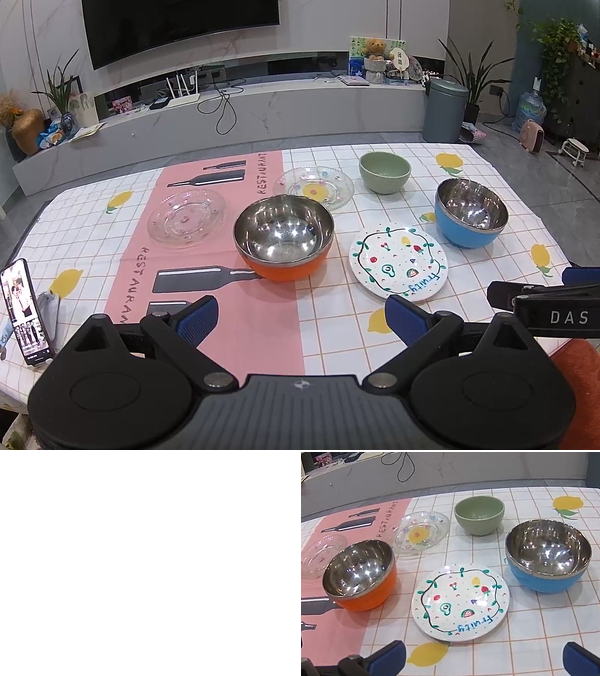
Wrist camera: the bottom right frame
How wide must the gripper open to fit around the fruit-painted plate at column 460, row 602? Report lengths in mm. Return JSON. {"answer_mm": 147}
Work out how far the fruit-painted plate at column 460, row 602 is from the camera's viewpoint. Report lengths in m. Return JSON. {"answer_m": 0.363}
